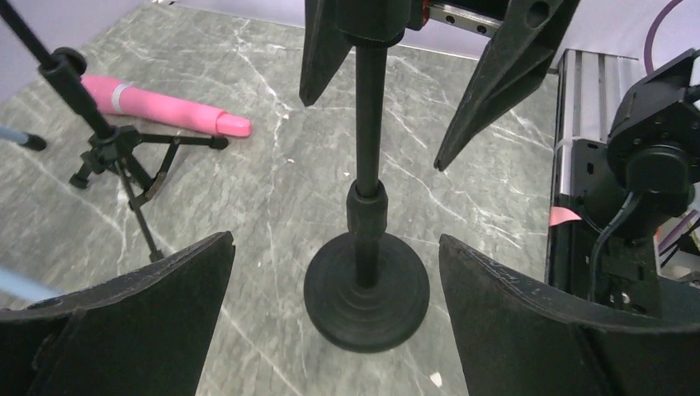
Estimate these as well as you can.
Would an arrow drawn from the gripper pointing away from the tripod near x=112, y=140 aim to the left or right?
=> Right.
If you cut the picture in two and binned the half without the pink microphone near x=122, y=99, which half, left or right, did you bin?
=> Right.
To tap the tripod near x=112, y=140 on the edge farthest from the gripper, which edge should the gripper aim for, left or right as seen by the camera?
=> Left.
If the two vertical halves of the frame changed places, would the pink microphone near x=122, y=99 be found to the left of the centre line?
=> No.
